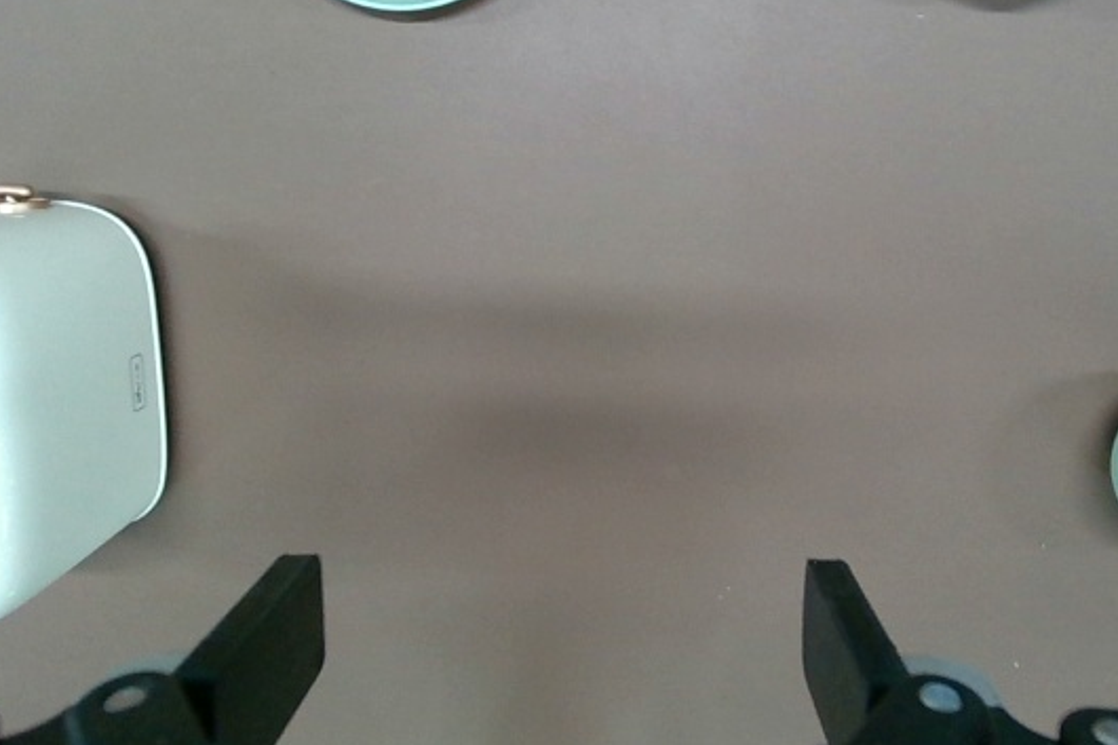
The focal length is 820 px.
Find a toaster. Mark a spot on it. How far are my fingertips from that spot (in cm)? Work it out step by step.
Where the fingertips would meet: pixel (567, 577), depth ≈ 16.4 cm
Toaster: pixel (51, 402), depth ≈ 46.0 cm
Forward = object depth − fingertip depth = 46.0 − 16.4 = 29.6 cm
Right of the fingertips ≈ -31.2 cm
Down from the fingertips ≈ 1.3 cm
Straight-line distance = √(forward² + right² + down²) = √(29.6² + (-31.2)² + 1.3²) = 43.0 cm
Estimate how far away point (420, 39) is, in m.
0.539
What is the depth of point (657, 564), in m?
0.606
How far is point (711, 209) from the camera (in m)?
0.559
